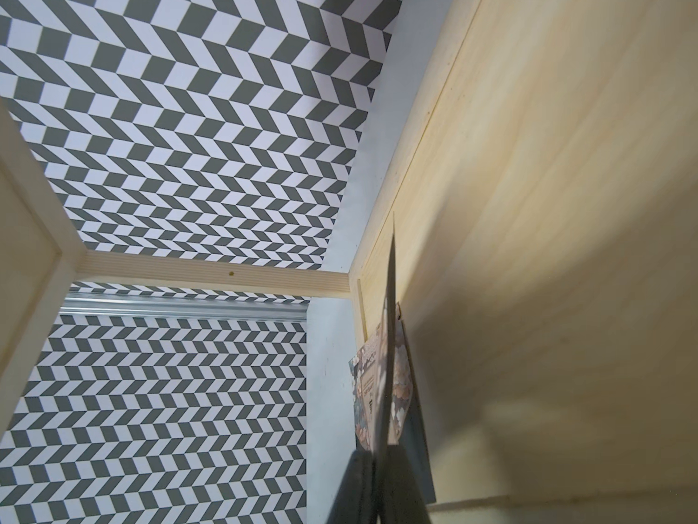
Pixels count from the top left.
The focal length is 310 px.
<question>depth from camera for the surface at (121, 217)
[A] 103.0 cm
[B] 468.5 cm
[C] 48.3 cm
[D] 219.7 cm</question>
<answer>[C] 48.3 cm</answer>
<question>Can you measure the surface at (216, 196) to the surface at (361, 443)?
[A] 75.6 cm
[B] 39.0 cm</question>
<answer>[B] 39.0 cm</answer>
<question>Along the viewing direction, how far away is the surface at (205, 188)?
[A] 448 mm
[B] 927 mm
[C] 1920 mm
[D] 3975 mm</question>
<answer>[A] 448 mm</answer>
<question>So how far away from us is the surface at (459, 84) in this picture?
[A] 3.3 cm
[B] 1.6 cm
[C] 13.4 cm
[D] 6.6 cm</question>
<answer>[C] 13.4 cm</answer>
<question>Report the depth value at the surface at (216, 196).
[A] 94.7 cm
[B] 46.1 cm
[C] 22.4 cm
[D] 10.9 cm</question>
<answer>[B] 46.1 cm</answer>
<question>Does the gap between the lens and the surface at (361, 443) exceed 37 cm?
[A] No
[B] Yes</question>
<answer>[A] No</answer>
